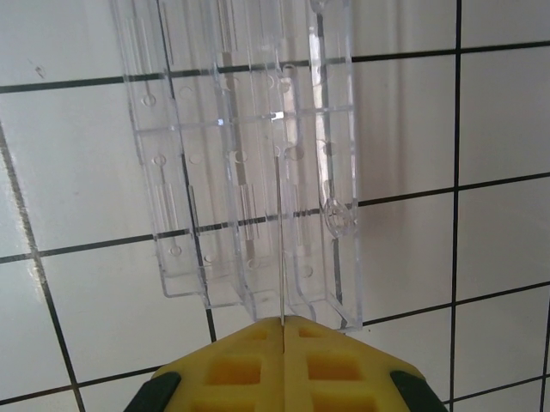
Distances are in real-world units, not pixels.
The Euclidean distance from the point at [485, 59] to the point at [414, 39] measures 0.06 m.
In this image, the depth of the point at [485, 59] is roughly 0.24 m.
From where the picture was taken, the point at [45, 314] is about 0.22 m away.
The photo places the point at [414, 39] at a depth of 0.23 m.
